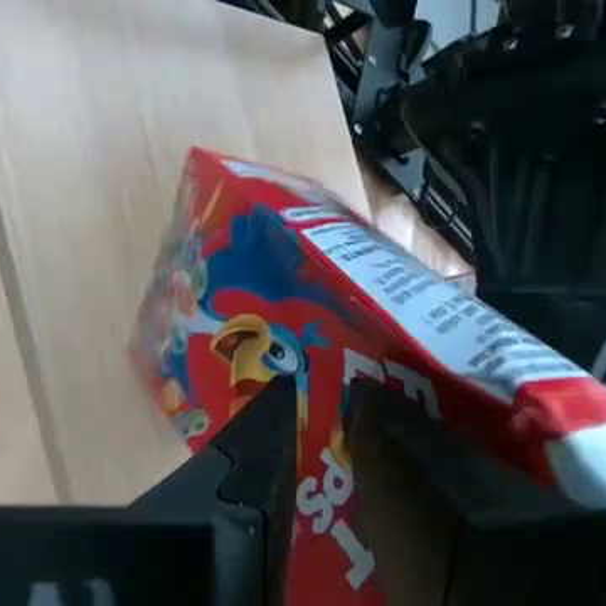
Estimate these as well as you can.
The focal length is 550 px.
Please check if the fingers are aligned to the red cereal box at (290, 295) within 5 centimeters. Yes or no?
yes
